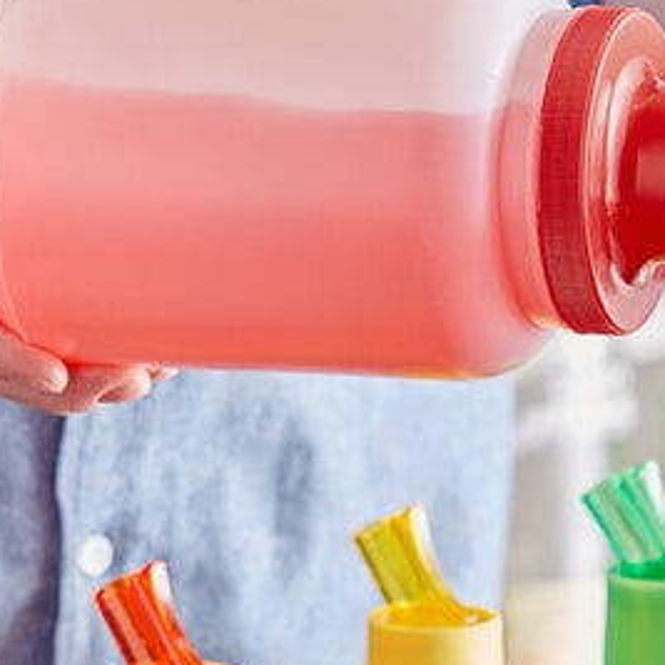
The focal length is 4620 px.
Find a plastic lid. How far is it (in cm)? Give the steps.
Pixel: (591, 165)
Edge pixels: (586, 332), (603, 6)
Apparent size = √((603 - 586)² + (332 - 6)²) = 326 px
True size ≈ 8.0 cm
Distance = focal length × true size / apparent size = 4620 × 8.0 / 326 = 113.4 cm
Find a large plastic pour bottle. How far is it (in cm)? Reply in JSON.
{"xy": [434, 160], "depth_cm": 112.4}
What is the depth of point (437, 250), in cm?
112.9
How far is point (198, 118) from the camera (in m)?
1.140
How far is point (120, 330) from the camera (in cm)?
117.2
